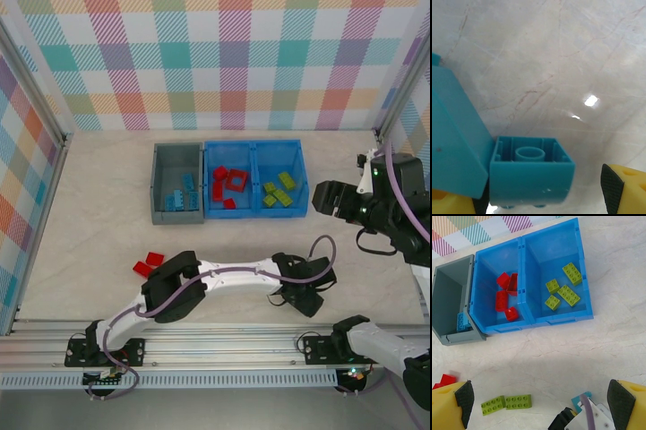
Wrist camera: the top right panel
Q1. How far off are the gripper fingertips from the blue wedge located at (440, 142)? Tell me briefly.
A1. Measured at the fingertips, my distance to the blue wedge located at (440, 142) is 5.6 centimetres.

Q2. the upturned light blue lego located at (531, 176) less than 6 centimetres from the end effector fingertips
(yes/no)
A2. Yes

